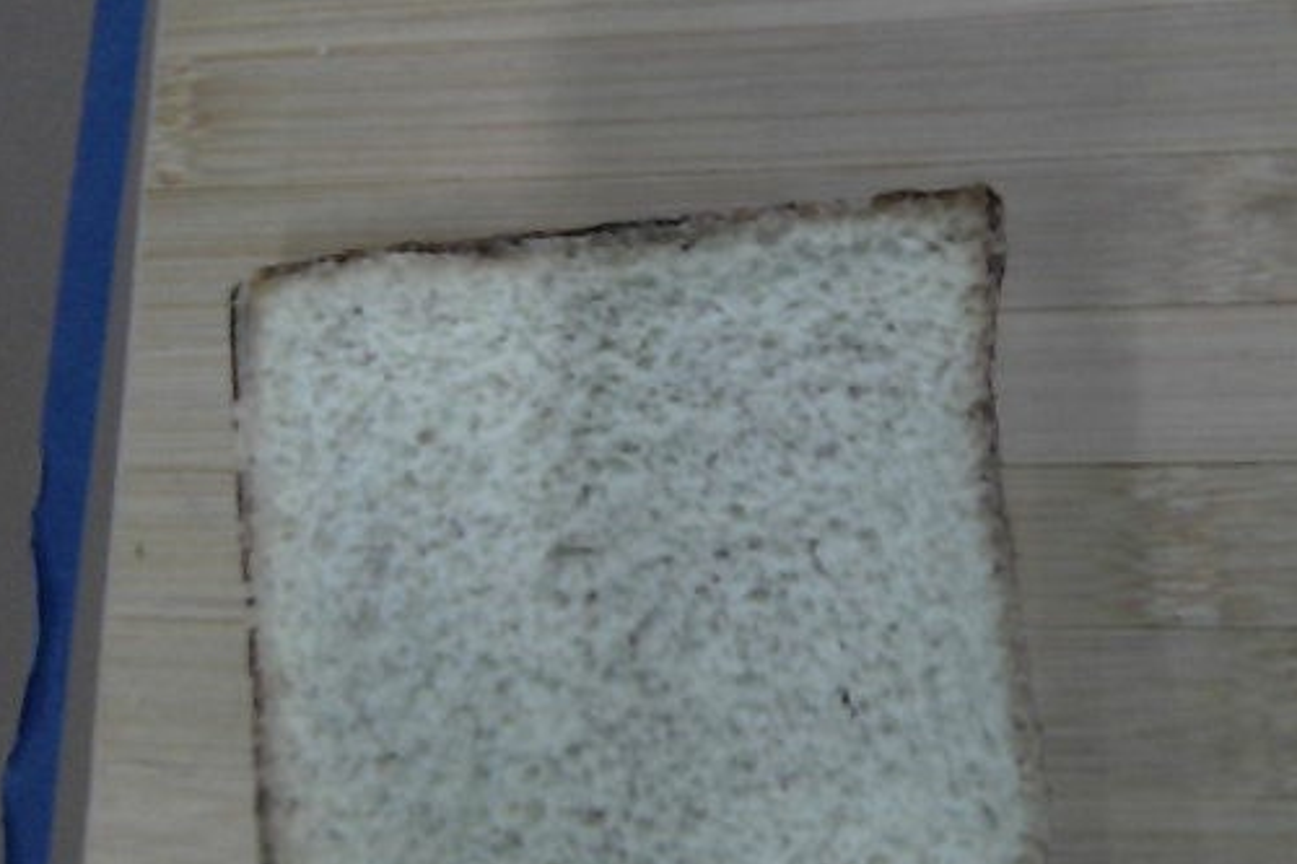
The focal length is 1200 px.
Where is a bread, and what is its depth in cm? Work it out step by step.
Pixel: (642, 694)
Edge pixels: (252, 653), (1013, 606)
Size in the image = √((1013 − 252)² + (653 − 606)²) = 762 px
Physical size ≈ 10.5 cm
Distance from the camera = focal length × physical size / size in the image = 1200 × 10.5 / 762 = 16.5 cm
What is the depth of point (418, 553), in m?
0.165
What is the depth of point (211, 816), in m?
0.176
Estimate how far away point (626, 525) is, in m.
0.162
